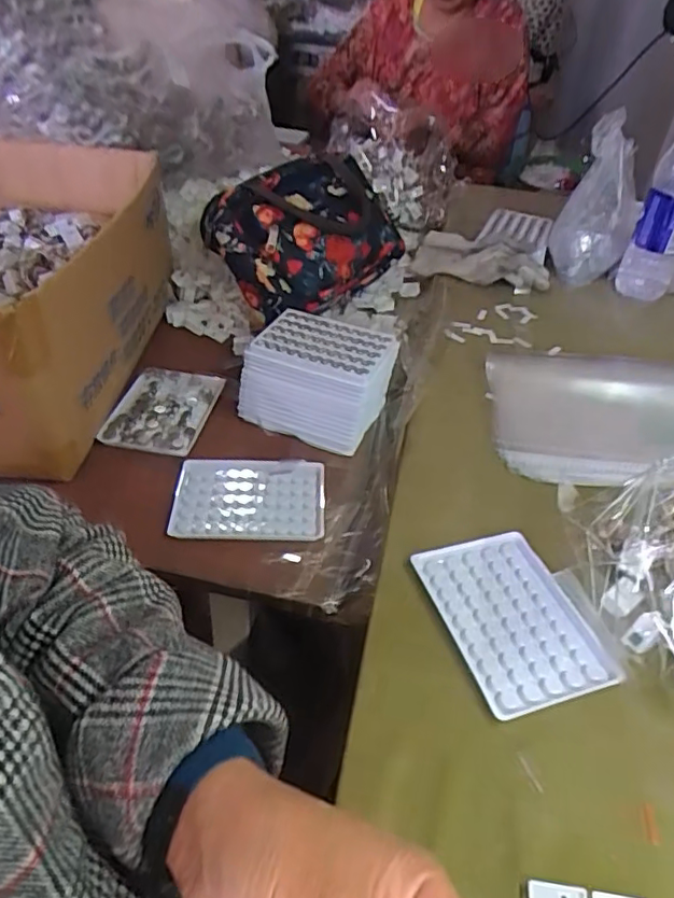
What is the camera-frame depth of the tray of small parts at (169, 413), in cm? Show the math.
Opposite edges: (96, 440), (225, 380)
Real size across the view ≈ 14.6 cm
Size in the image = √((225 − 96)² + (440 − 380)²) = 142 px
Focal length ≈ 640 px
Depth = focal length × real size ÷ size in the image = 640 × 14.6 ÷ 142 = 65.8 cm
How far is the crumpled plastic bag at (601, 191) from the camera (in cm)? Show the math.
Opposite edges: (626, 113), (558, 278)
Real size across the view ≈ 23.5 cm
Size in the image = √((626 − 558)² + (278 − 113)²) = 178 px
Depth = focal length × real size ÷ size in the image = 640 × 23.5 ÷ 178 = 84.5 cm
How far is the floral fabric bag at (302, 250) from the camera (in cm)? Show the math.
Opposite edges: (233, 278), (373, 189)
Real size across the view ≈ 20.1 cm
Size in the image = √((373 − 233)² + (278 − 189)²) = 166 px
Depth = focal length × real size ÷ size in the image = 640 × 20.1 ÷ 166 = 77.5 cm
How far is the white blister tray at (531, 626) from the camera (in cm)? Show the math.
Opposite edges: (475, 539), (564, 702)
Real size across the view ≈ 12.8 cm
Size in the image = √((564 − 475)² + (702 − 539)²) = 186 px
Depth = focal length × real size ÷ size in the image = 640 × 12.8 ÷ 186 = 44.0 cm
